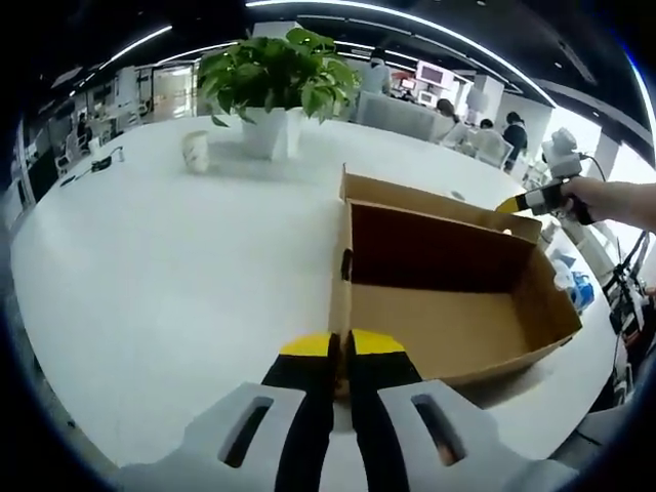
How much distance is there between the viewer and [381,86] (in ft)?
6.998

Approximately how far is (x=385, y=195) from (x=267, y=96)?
29.2 centimetres

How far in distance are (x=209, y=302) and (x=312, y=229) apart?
170 millimetres

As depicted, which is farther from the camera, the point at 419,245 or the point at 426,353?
the point at 419,245

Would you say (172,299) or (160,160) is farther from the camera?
(160,160)

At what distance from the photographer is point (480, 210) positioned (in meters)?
0.351

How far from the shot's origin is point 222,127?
674 mm

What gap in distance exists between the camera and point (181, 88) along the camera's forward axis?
3.676 metres

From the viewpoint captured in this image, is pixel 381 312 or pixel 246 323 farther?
pixel 381 312

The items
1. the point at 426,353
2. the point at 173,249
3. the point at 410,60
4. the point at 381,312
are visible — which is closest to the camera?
the point at 426,353

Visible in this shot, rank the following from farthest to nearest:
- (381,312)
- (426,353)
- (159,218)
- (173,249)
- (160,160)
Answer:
(160,160) > (159,218) > (173,249) > (381,312) > (426,353)

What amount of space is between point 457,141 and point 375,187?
2.785 metres

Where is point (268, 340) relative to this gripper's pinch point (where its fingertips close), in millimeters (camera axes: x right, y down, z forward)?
(-61, 44, 53)

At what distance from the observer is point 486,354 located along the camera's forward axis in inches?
6.87

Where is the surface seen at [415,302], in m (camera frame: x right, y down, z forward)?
(0.087, 0.072, 0.223)

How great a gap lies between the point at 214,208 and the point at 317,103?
0.811ft

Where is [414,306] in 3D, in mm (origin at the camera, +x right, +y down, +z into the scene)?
(84, 75, 219)

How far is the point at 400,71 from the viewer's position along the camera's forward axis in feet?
14.300

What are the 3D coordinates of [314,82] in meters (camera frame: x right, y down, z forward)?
(-0.051, -0.337, 0.381)

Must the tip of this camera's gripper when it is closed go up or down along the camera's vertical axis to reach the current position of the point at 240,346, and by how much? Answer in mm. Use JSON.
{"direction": "down", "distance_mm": 49}

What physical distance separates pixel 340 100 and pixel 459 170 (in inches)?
19.79

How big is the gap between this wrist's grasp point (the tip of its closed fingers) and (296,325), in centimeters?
8.5

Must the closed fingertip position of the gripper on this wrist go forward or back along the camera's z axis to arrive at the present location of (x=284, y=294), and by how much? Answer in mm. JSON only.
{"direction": "forward", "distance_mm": 94}

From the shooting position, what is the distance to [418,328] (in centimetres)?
19.9

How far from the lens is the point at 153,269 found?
7.88 inches

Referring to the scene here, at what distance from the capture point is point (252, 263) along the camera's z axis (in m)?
0.241

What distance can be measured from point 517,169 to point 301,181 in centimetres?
435.6
